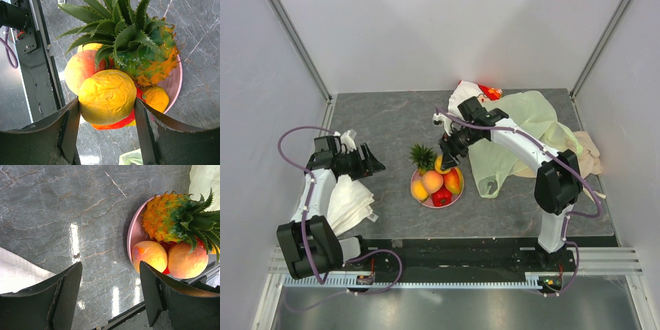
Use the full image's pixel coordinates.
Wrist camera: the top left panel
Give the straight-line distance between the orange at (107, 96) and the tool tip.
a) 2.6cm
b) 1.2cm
a
